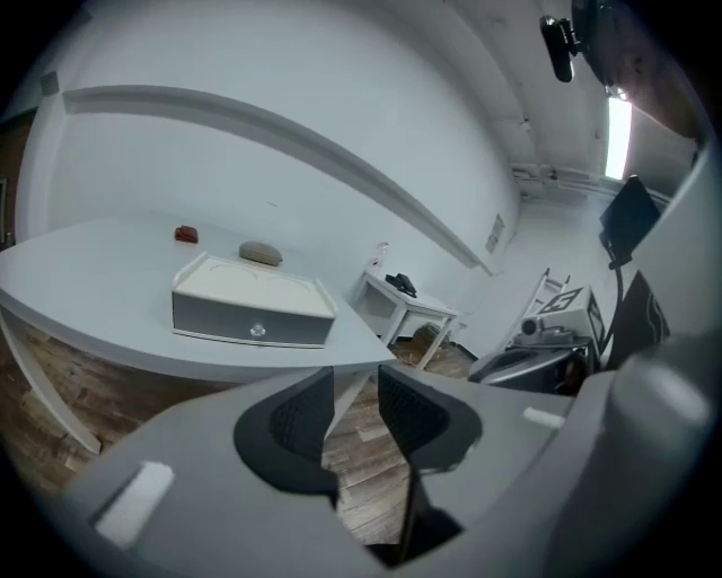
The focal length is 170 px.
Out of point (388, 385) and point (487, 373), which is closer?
point (388, 385)

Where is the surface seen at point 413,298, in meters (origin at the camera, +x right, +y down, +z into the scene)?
(0.357, 0.068, 1.119)

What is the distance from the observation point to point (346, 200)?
113.2 cm

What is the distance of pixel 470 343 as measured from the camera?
254.7 cm

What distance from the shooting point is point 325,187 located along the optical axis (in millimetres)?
1038

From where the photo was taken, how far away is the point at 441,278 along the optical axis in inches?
76.14

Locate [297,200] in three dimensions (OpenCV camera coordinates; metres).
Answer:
(-0.412, -0.575, 1.000)

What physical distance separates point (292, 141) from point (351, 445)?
1.821 metres

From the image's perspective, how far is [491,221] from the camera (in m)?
1.828

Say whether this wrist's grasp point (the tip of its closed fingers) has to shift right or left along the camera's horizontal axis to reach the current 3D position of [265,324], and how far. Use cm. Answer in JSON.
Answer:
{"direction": "left", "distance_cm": 14.4}

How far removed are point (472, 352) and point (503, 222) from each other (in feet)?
7.022

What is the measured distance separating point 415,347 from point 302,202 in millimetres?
2035

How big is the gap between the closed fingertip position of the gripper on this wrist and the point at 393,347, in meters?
1.964

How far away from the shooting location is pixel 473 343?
2.520 meters

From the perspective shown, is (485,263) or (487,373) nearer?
(487,373)

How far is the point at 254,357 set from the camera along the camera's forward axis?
0.671 feet

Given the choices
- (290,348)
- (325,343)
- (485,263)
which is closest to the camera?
(290,348)

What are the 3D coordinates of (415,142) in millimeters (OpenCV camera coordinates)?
(415, -1101, 1019)

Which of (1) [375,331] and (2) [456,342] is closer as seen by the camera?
(1) [375,331]

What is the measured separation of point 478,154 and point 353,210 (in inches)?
61.79

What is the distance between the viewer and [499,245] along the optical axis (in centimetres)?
216.0

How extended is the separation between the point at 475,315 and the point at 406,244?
2.099 m

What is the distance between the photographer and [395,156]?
3.305 feet

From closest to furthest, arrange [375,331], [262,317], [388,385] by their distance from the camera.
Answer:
[388,385]
[262,317]
[375,331]

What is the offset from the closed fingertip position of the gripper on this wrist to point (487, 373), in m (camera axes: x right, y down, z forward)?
(0.101, 0.019, 0.007)

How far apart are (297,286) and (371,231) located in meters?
1.108

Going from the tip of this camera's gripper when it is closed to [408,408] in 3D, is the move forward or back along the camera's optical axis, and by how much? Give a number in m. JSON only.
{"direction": "back", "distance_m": 0.043}
